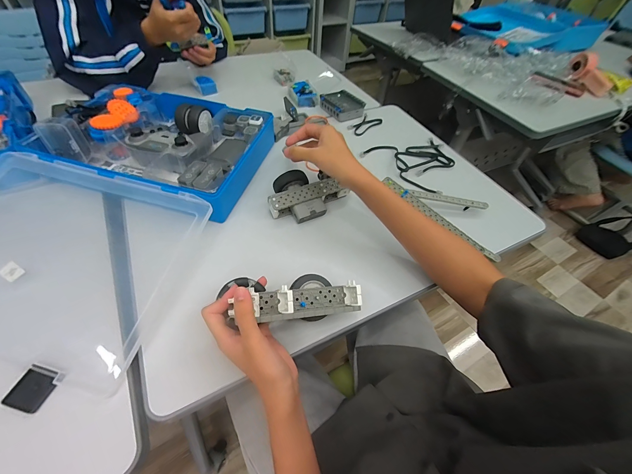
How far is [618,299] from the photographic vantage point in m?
1.074

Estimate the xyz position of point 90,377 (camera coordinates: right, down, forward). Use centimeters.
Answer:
(-25.1, 15.6, 30.4)

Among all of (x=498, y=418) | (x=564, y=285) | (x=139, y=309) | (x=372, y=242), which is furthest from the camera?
(x=564, y=285)

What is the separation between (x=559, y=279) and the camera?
1157 mm

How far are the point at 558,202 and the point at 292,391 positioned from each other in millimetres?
1679

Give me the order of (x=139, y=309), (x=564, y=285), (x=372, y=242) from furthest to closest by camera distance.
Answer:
(x=564, y=285), (x=372, y=242), (x=139, y=309)

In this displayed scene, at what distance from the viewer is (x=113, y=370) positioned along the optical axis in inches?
12.21

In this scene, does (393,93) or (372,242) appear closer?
(372,242)

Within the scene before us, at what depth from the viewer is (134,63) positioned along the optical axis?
637 millimetres

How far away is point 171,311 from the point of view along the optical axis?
37.2 cm

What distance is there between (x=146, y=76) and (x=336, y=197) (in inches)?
23.90

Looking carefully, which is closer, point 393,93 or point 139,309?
point 139,309

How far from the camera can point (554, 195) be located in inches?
54.41

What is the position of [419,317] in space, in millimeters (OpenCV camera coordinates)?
(201, 157, 530)

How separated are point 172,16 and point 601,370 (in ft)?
2.841

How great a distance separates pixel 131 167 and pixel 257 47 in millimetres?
891

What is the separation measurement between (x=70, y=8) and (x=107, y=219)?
1.981ft

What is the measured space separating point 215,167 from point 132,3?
699 millimetres

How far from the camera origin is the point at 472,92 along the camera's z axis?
85.4 cm

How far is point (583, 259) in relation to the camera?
3.957 ft

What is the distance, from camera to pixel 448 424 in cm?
36.0

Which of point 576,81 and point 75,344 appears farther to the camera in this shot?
point 576,81

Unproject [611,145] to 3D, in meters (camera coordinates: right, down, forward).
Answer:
(1.215, -0.374, 1.122)
